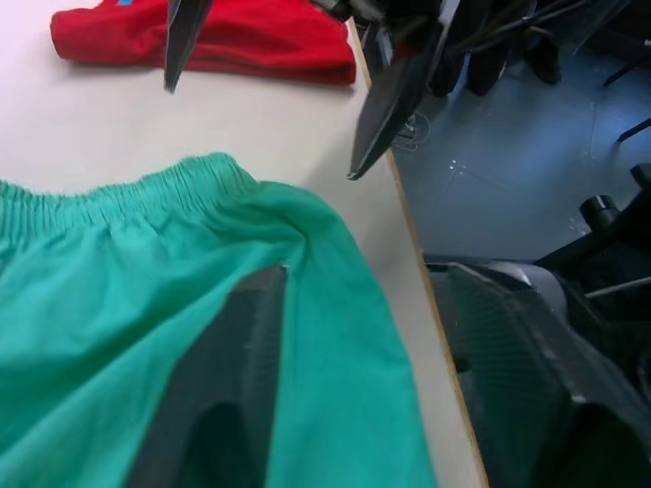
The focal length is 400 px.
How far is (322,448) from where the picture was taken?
152 mm

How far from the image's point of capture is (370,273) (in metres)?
0.198

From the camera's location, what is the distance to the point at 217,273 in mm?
187

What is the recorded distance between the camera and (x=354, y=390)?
0.167 metres

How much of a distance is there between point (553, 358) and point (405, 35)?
13.3cm

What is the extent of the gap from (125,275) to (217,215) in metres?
0.051

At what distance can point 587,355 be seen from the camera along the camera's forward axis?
0.200 feet

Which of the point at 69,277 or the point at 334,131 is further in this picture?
the point at 334,131

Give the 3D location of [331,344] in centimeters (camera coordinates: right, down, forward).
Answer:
(0.2, 4.5, 17.7)

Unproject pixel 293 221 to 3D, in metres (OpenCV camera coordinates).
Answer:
(-0.017, -0.011, 0.205)

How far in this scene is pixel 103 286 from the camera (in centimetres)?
17.1

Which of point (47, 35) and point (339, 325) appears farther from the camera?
point (47, 35)

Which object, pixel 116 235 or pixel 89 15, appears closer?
pixel 116 235

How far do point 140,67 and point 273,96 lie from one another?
0.091 m

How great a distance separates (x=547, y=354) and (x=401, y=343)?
0.126 m

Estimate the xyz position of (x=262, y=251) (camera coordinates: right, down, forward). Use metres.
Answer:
(-0.031, 0.004, 0.196)

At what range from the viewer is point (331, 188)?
0.765 feet

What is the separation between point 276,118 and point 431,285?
0.146 metres

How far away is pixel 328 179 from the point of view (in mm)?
237

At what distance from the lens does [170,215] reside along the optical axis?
0.649 feet

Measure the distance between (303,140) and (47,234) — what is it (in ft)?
0.487
